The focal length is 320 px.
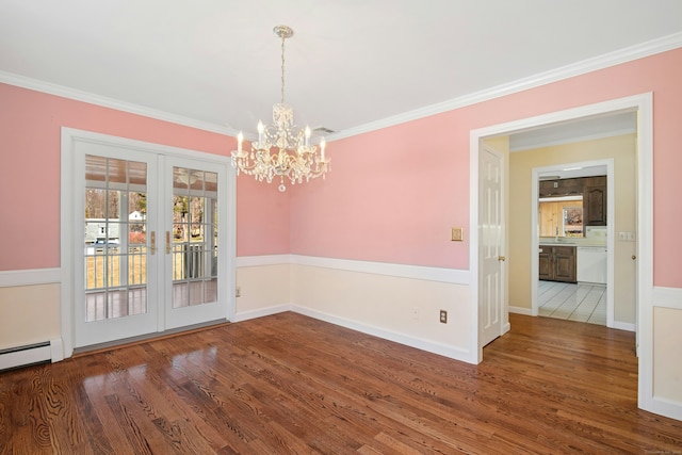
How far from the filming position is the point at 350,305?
4301mm

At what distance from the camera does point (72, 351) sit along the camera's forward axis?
3.24 metres

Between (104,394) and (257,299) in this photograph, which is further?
(257,299)

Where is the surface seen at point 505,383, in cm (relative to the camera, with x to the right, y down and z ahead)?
(142, 134, 275)

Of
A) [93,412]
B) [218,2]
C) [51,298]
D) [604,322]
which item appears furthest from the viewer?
[604,322]

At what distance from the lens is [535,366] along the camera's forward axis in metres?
3.09

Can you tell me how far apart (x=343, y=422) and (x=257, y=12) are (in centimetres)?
274

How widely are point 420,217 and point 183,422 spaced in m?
2.83

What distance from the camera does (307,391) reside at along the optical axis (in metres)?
2.60

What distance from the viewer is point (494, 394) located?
255 cm

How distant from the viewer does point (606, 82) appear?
8.19ft

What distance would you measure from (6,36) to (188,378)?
2915mm

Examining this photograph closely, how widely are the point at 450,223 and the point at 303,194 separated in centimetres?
244

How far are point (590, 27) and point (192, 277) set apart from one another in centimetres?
455

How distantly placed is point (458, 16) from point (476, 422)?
268 cm

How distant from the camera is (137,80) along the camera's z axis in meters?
2.92

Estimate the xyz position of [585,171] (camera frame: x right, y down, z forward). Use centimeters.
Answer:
(544, -126, 712)

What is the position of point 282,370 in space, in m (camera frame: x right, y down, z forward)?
(-0.54, 1.33, 2.98)

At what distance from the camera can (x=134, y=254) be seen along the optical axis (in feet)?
12.0

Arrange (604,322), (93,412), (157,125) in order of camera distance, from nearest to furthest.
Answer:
1. (93,412)
2. (157,125)
3. (604,322)

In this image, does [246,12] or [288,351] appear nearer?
[246,12]

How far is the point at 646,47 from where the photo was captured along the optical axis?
2.31 m

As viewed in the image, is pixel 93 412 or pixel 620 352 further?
pixel 620 352
